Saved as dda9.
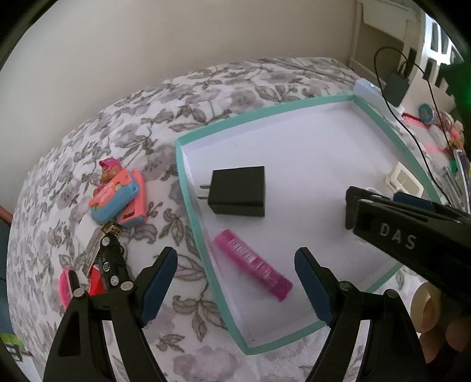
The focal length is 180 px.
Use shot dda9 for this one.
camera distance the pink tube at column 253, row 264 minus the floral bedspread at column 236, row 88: -139 mm
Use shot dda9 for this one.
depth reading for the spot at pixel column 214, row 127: 205 mm
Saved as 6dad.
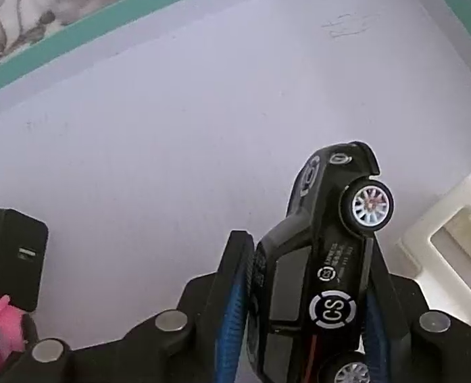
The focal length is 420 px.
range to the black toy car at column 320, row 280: 93 mm
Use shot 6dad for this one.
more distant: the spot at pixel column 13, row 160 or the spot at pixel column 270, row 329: the spot at pixel column 13, row 160
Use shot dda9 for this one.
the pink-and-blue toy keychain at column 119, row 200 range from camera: 167 mm
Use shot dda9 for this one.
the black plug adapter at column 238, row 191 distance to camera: 158 mm
